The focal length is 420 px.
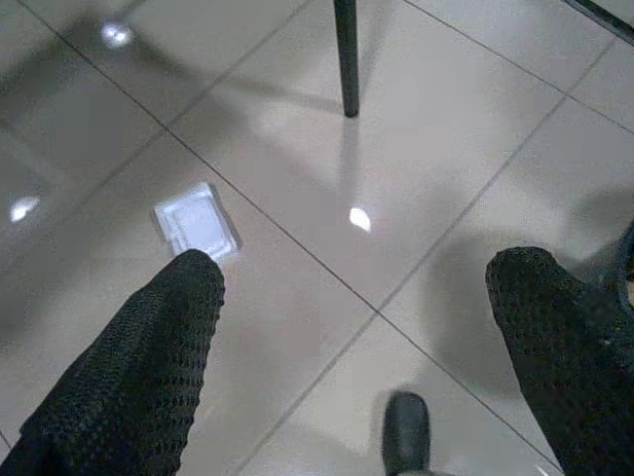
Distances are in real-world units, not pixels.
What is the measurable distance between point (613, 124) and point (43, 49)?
1181 millimetres

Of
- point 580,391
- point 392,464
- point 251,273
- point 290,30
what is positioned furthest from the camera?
point 290,30

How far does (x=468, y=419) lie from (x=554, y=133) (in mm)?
532

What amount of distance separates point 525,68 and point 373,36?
30.7 centimetres

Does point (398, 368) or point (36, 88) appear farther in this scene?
point (36, 88)

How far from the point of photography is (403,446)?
1.886 ft

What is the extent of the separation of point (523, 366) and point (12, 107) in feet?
3.633

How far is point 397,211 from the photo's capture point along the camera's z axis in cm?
72.7

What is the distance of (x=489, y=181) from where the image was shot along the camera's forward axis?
0.736 m

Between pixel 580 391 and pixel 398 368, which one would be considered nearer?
pixel 580 391

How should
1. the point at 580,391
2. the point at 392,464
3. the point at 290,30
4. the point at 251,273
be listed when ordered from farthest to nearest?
the point at 290,30, the point at 251,273, the point at 392,464, the point at 580,391

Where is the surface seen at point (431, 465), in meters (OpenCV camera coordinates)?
(0.166, 0.331, 0.602)

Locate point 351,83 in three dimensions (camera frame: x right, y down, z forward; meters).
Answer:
(0.059, -0.261, 0.708)

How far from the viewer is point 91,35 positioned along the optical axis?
92.5 cm

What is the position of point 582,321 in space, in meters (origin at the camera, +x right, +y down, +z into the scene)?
(0.043, 0.013, 0.066)

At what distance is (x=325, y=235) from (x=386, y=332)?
191 mm

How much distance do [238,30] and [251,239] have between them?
475 mm

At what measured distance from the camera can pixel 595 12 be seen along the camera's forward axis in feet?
2.721

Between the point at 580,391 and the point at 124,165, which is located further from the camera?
the point at 124,165

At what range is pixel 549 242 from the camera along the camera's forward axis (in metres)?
0.692

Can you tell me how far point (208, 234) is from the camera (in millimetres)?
715

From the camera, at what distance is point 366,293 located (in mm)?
685

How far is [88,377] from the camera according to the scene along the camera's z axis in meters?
0.061
